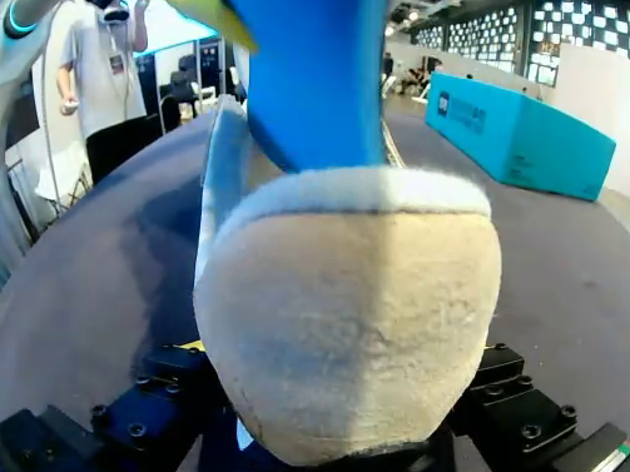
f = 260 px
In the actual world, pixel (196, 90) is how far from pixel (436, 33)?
6.09 m
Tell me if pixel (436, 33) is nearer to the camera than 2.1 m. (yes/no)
no
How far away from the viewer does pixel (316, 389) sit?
0.05 m
